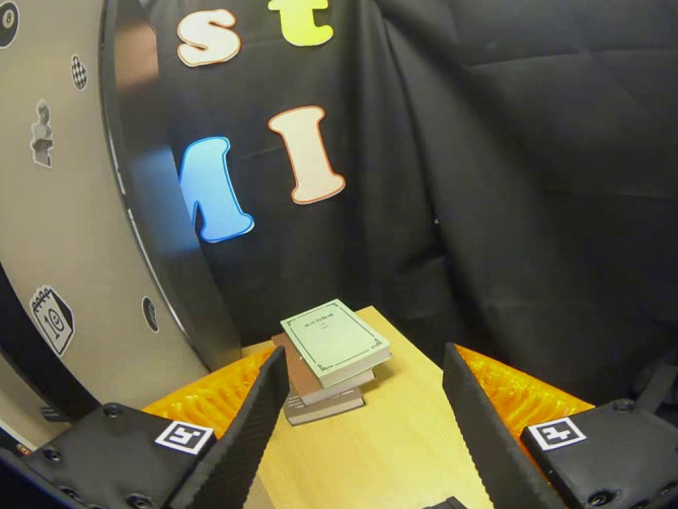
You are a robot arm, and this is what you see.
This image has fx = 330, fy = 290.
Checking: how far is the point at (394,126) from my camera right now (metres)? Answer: About 0.861m
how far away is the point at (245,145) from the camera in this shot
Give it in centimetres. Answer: About 82.6cm
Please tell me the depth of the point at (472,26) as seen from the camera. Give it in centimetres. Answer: About 55.1cm
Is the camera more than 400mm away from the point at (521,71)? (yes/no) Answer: Yes
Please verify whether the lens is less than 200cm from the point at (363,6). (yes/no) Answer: Yes
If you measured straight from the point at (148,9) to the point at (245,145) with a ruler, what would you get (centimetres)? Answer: About 61.6cm
